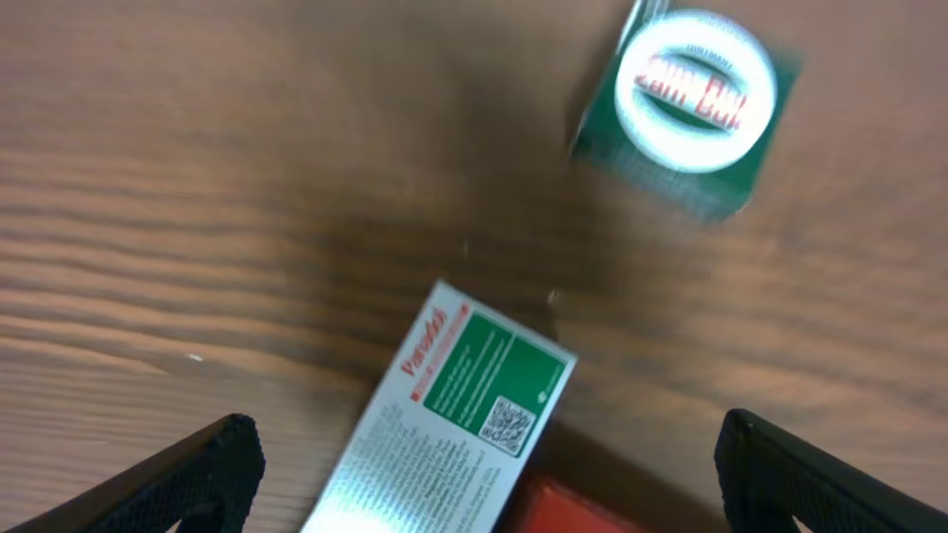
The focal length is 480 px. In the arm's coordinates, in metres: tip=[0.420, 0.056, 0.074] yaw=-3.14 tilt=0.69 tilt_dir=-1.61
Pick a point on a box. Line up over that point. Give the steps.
Box: at (455, 415)
Spot straight below the gripper: (467, 417)
Gap right in the picture ~ -0.004 m
Gap up in the picture ~ 0.000 m
Picture right, in the arm's axes = (cos(yaw), sin(yaw)) = (cos(-3.14), sin(-3.14)) = (-1.000, -0.002)
Picture up, in the arm's axes = (-sin(yaw), cos(yaw)) = (0.002, -1.000)
Move = gap right * picture right + gap up * picture up = -0.004 * (-1.000, -0.002) + 0.000 * (0.002, -1.000) = (0.004, 0.000) m
Target = tip + move = (0.420, 0.056) + (0.004, 0.000) = (0.424, 0.056) m
Distance to move = sqrt(0.004**2 + 0.000**2) = 0.004 m
Lined up before the move (within 0.02 m)? 0.004 < 0.02, so yes
